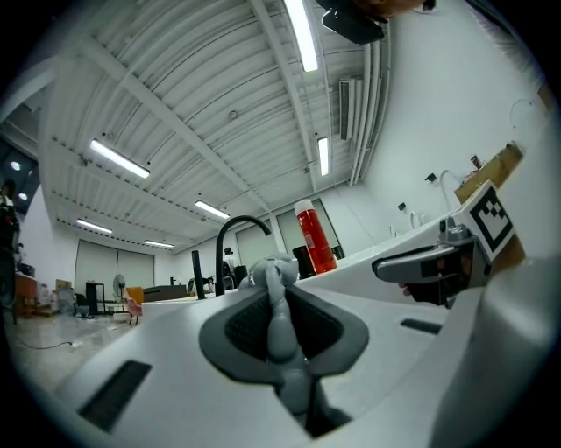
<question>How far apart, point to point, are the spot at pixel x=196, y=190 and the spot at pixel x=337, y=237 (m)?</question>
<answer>4.179 m</answer>
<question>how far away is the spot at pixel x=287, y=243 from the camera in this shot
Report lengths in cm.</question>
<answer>438.5 cm</answer>
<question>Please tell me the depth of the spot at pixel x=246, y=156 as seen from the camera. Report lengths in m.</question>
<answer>2.518 m</answer>
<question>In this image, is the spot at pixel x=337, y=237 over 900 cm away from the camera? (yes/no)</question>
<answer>no</answer>
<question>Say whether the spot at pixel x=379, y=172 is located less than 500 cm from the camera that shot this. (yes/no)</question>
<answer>yes</answer>
